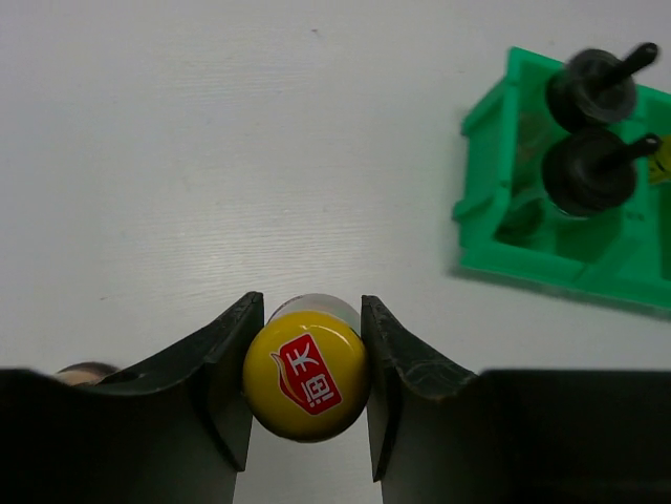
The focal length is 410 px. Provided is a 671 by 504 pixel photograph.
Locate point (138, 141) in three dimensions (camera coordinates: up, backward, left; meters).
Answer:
(0.097, -0.345, 0.159)

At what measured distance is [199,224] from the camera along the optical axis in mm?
340

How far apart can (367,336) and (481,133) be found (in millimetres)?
319

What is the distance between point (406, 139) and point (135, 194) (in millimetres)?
246

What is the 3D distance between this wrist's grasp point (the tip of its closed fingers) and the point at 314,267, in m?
0.202

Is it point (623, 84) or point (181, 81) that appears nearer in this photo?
point (623, 84)

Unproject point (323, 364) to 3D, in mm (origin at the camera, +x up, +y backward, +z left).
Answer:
(-22, -84, 1)

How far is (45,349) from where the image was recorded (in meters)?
0.303

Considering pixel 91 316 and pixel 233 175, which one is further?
pixel 233 175

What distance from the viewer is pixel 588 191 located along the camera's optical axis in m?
0.284

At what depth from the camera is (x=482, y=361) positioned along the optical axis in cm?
36.2

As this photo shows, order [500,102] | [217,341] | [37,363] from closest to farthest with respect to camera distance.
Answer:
[217,341]
[37,363]
[500,102]

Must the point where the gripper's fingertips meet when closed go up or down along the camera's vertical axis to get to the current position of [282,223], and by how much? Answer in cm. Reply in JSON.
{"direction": "up", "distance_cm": 4.5}

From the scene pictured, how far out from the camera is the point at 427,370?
0.073 metres

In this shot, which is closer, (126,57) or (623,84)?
(623,84)

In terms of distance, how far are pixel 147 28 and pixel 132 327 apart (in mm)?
263

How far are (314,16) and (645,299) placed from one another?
16.03 inches

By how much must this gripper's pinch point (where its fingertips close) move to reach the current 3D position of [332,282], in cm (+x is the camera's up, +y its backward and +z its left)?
(-0.6, -20.2, -1.0)

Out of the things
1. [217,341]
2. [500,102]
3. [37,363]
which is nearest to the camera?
[217,341]

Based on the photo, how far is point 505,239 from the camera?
15.09 inches

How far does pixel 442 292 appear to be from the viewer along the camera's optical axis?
0.368m

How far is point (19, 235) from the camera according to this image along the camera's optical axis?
314 mm

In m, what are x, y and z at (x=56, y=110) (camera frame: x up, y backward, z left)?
(0.120, -0.337, 0.225)

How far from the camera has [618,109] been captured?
30.1 centimetres

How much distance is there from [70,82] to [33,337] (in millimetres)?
211

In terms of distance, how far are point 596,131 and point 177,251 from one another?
1.077 ft

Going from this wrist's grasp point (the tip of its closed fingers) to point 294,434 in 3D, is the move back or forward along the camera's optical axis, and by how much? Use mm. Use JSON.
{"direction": "back", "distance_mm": 45}
